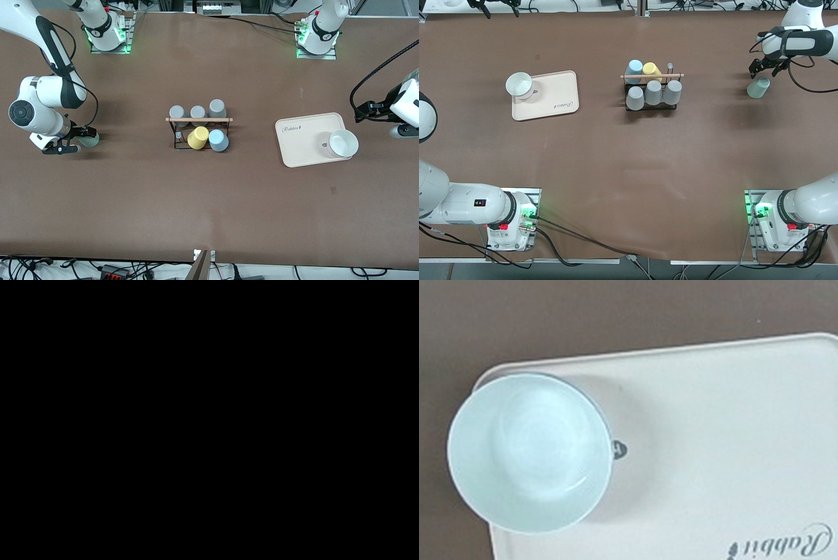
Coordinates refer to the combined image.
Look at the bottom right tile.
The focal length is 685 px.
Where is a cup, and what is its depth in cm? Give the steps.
Pixel: (531, 455)
Opposite edges: (448, 453), (613, 453)
Apparent size = 613 − 448 = 165 px
True size ≈ 11.9 cm
Distance from the camera = focal length × true size ÷ apparent size = 685 × 11.9 ÷ 165 = 49.4 cm
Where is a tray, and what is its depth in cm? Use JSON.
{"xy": [751, 471], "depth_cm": 54.7}
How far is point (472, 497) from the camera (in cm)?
49.5
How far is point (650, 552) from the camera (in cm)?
56.0
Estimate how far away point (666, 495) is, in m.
0.551
